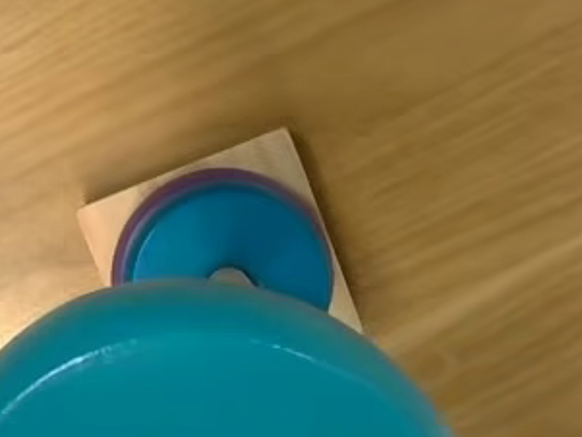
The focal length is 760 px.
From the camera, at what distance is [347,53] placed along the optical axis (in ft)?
0.984

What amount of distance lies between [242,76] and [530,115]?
0.114 metres

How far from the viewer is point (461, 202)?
0.311m

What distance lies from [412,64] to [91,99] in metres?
0.124

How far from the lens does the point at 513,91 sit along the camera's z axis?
1.022ft

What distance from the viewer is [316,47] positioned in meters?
0.298

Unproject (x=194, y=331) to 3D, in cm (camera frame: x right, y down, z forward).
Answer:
(-0.9, 1.1, 7.2)

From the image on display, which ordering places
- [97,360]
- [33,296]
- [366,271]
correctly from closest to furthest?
1. [97,360]
2. [33,296]
3. [366,271]

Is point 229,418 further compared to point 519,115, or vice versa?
point 519,115

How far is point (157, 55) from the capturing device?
288mm

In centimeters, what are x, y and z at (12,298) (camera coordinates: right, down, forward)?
(-10.9, 3.1, 28.5)

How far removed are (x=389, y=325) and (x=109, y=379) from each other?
0.811 feet

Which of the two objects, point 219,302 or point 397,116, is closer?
point 219,302

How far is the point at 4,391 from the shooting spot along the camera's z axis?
2.79 inches

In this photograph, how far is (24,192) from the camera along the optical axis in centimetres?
28.3

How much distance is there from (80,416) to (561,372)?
287 millimetres

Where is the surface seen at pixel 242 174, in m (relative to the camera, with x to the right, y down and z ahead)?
(-0.017, -0.014, 0.254)

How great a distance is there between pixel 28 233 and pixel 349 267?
0.127 meters

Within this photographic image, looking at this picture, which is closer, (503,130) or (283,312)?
(283,312)

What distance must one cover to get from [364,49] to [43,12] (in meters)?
0.123

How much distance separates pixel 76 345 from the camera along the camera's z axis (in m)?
0.072

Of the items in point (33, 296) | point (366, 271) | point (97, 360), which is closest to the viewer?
point (97, 360)

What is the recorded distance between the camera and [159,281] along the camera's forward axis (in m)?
0.081
